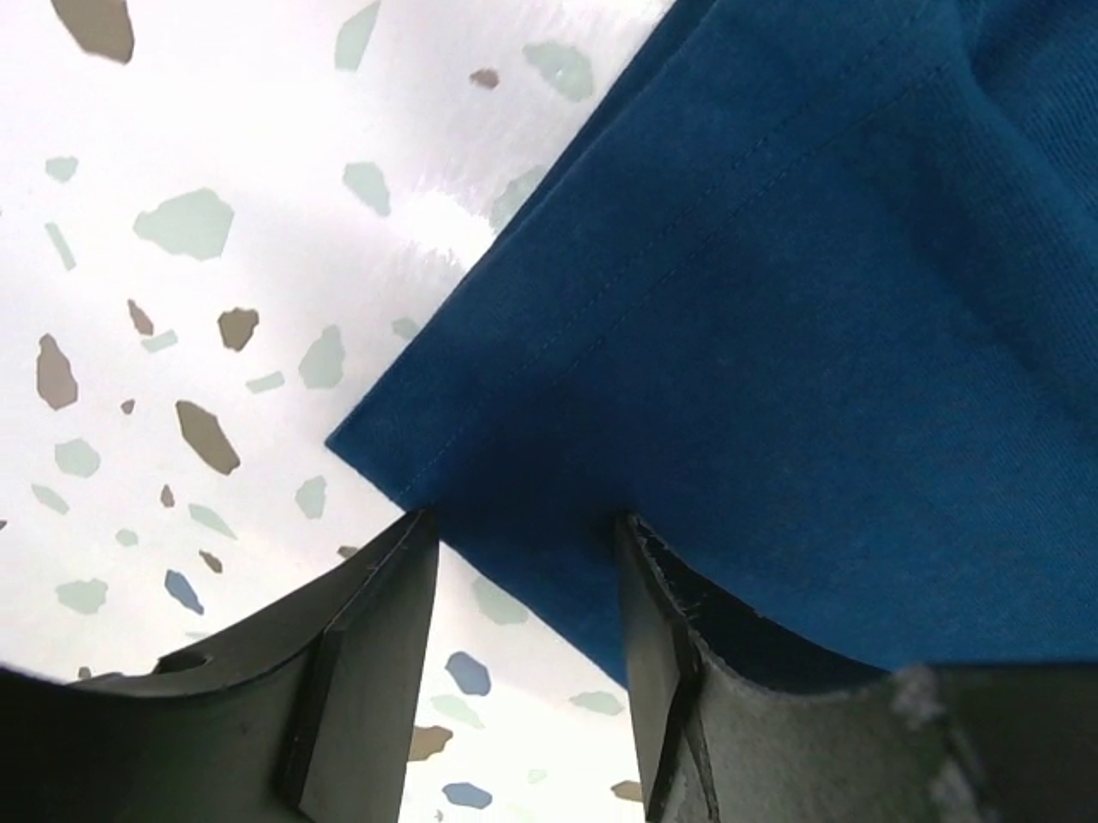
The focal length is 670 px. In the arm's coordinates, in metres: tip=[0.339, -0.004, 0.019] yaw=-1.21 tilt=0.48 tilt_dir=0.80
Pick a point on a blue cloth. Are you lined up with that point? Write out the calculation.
Blue cloth: pixel (783, 321)
Where the gripper would land: (532, 508)
Offset right in the picture ≈ 0.049 m
Offset up in the picture ≈ 0.049 m
Picture right, in the arm's axes = (cos(yaw), sin(yaw)) = (cos(-1.21), sin(-1.21)) = (0.353, -0.936)
Picture up, in the arm's axes = (-sin(yaw), cos(yaw)) = (0.936, 0.353)
Move = offset right × picture right + offset up × picture up = 0.049 × (0.353, -0.936) + 0.049 × (0.936, 0.353) = (0.063, -0.029) m
Goal = tip + move = (0.339, -0.004) + (0.063, -0.029) = (0.402, -0.033) m
Length of the move = √(0.063² + (-0.029)²) = 0.069 m
Lined up (within 0.02 m)? 0.069 ≥ 0.02, so no
